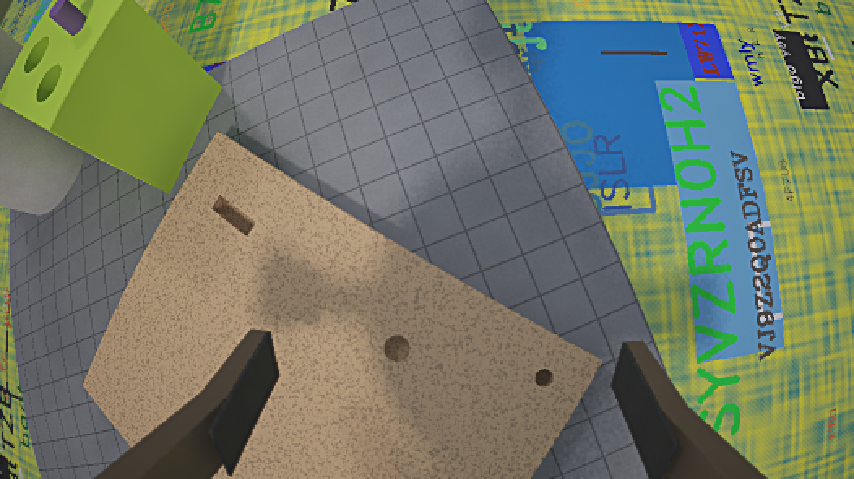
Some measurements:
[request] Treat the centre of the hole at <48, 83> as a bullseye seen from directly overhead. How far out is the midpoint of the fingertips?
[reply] 7 inches
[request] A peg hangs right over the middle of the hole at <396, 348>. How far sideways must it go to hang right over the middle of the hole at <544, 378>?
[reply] 2 inches
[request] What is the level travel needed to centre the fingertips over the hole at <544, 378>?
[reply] 1 inch
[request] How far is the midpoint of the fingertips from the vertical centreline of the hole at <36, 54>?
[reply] 8 inches
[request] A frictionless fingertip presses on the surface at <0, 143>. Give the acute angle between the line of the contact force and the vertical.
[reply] 87°
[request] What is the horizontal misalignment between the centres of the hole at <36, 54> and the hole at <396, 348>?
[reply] 7 inches
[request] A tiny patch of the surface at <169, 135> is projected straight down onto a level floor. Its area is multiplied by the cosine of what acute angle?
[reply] 90°
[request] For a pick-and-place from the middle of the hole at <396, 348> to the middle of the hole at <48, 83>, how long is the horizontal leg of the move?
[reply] 6 inches
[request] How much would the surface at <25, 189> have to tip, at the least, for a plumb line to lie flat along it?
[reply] 5°
